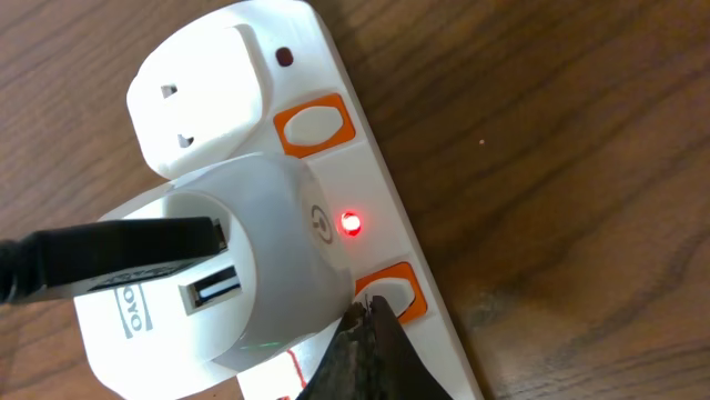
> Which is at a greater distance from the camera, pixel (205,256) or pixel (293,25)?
pixel (293,25)
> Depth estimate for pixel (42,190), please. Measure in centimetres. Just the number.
17.3
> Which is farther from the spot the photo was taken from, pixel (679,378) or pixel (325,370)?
pixel (679,378)
